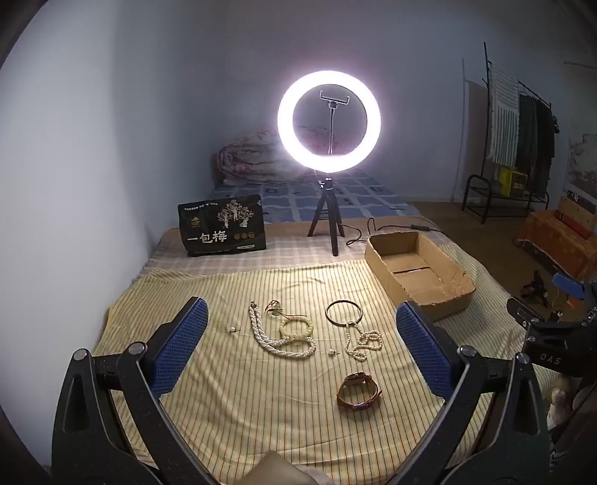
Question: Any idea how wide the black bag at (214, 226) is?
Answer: 14.6 centimetres.

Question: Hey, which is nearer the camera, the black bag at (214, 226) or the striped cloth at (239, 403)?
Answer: The striped cloth.

